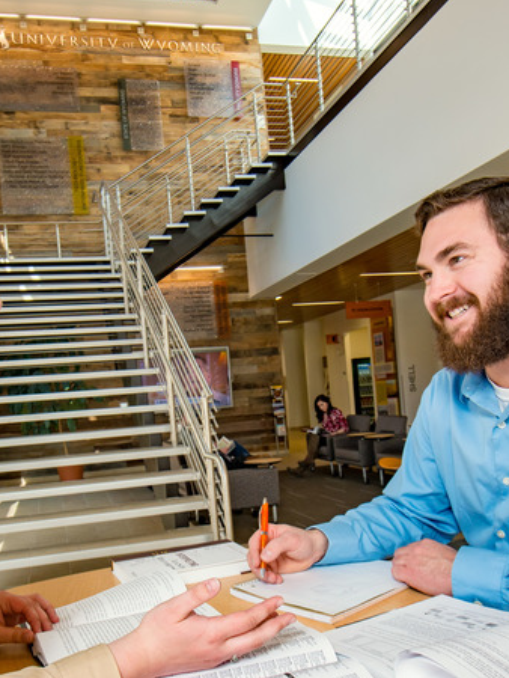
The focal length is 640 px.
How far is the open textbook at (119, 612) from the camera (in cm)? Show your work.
Opposite edges: (32, 646), (186, 586)
Physical size: about 28.9 cm
Size in the image = sqrt((186 - 32)^2 + (646 - 586)^2) = 165 px
Depth = focal length * physical size / size in the image = 640 * 28.9 / 165 = 112.1 cm
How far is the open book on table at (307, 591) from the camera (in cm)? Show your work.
Opposite edges: (246, 601), (403, 583)
Physical size: about 30.5 cm
Size in the image = sqrt((403 - 246)^2 + (601 - 583)^2) = 158 px
Depth = focal length * physical size / size in the image = 640 * 30.5 / 158 = 123.5 cm
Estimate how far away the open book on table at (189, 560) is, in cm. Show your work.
Opposite edges: (114, 577), (247, 552)
Physical size: about 30.9 cm
Size in the image = sqrt((247 - 114)^2 + (577 - 552)^2) = 135 px
Depth = focal length * physical size / size in the image = 640 * 30.9 / 135 = 146.5 cm
